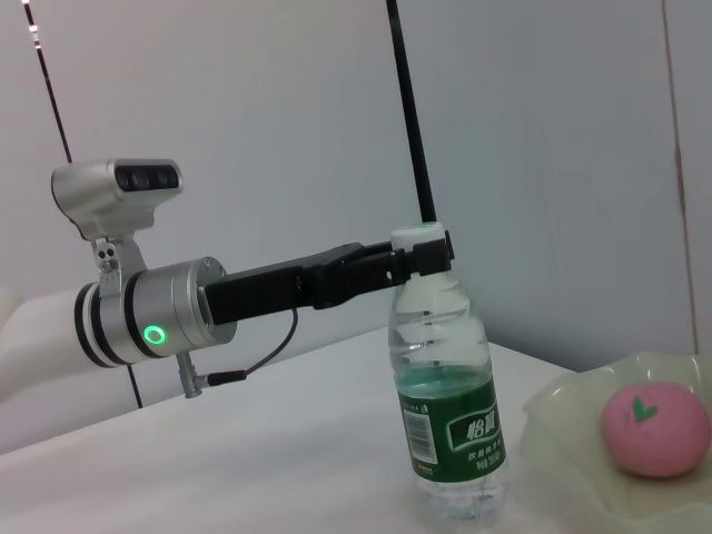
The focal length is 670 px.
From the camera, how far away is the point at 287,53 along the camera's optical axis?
2.596ft

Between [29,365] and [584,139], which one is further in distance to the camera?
[584,139]

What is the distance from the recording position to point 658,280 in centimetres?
56.2

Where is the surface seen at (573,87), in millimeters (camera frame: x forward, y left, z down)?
(588, -182, -157)

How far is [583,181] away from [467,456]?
31.2 cm

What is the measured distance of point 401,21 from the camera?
0.821 m

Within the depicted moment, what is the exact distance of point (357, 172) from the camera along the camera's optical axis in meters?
0.854

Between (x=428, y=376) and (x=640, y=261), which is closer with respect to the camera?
(x=428, y=376)

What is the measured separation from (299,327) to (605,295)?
384mm

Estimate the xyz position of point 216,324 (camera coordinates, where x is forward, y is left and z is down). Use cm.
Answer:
(42.0, 9.2, 3.4)

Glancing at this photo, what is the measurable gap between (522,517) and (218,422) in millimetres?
353

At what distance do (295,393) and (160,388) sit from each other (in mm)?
173

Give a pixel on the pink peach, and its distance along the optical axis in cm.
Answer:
[654, 428], 43.6 cm

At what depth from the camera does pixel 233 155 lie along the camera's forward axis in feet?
2.569

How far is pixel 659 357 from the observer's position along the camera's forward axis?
0.516m

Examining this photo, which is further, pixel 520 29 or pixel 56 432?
pixel 56 432

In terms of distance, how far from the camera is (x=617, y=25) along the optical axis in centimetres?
52.7

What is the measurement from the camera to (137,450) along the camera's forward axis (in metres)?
0.660
